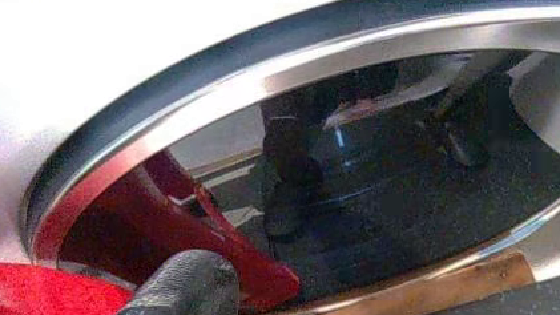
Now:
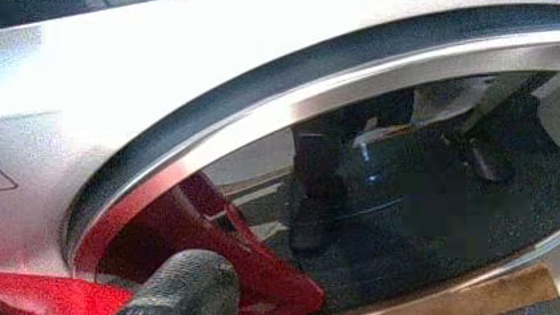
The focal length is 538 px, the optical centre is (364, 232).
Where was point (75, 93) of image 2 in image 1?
[22, 68]
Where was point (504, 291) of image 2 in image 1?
[481, 278]
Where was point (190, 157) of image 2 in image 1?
[153, 135]
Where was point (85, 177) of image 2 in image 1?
[42, 158]
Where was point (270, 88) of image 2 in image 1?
[231, 65]
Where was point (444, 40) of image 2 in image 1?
[411, 16]
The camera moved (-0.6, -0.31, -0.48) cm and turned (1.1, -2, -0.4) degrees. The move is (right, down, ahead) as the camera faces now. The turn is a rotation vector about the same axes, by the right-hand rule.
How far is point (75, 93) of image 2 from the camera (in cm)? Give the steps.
In image 1: (22, 68)
Lens distortion: small
Without the rotation = (22, 68) rotated by (-1.1, 2, 0.4) degrees = (51, 80)
Parallax in x = 51 − 75 = -24 px
Pixels from centre = 51 − 364 = -313 px
Depth = (focal length × move right − pixels from centre × move ahead) / parallax = (538 × (-0.6) − (-313) × (-0.48)) / (-24) = (-322.8 − 150.24) / (-24) = -473.04 / (-24) = 19.7 cm
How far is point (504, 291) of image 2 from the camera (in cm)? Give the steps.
In image 1: (481, 278)
Lens distortion: small
Without the rotation = (481, 278) rotated by (-1.1, 2, 0.4) degrees = (501, 290)
Parallax in x = 501 − 504 = -3 px, too small to triangulate
Estimated depth ≈ 72.7 cm
